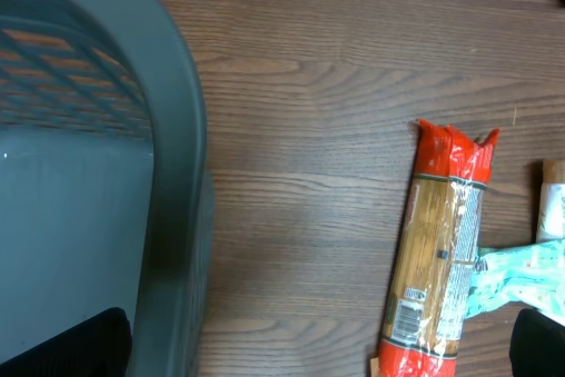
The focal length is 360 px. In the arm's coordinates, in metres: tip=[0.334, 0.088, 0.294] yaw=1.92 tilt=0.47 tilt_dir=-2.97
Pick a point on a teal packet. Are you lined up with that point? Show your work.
Teal packet: at (522, 274)
Going straight down, the gripper lands at: (287, 233)
Error right in the picture ≈ 0.252 m
Error up in the picture ≈ -0.041 m
Picture right, in the arm's axes = (cos(yaw), sin(yaw)) = (cos(1.92), sin(1.92)) = (-0.342, 0.940)
Picture up, in the arm's axes = (-sin(yaw), cos(yaw)) = (-0.940, -0.342)
Move = error right × picture right + error up × picture up = 0.252 × (-0.342, 0.940) + (-0.041) × (-0.940, -0.342) = (-0.048, 0.251) m
New position = tip + move = (0.334, 0.088) + (-0.048, 0.251) = (0.286, 0.339) m
Length of the move = √((-0.048)² + 0.251²) = 0.256 m
Lined up (within 0.02 m)? 0.256 ≥ 0.02, so no
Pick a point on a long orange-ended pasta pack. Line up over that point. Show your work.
Long orange-ended pasta pack: at (414, 366)
Going straight down, the gripper lands at: (287, 233)
Error right in the picture ≈ 0.132 m
Error up in the picture ≈ -0.136 m
Picture right, in the arm's axes = (cos(yaw), sin(yaw)) = (cos(1.92), sin(1.92)) = (-0.342, 0.940)
Picture up, in the arm's axes = (-sin(yaw), cos(yaw)) = (-0.940, -0.342)
Move = error right × picture right + error up × picture up = 0.132 × (-0.342, 0.940) + (-0.136) × (-0.940, -0.342) = (0.083, 0.171) m
New position = tip + move = (0.334, 0.088) + (0.083, 0.171) = (0.417, 0.259) m
Length of the move = √(0.083² + 0.171²) = 0.190 m
Already lined up (within 0.02 m)? 0.190 ≥ 0.02, so no
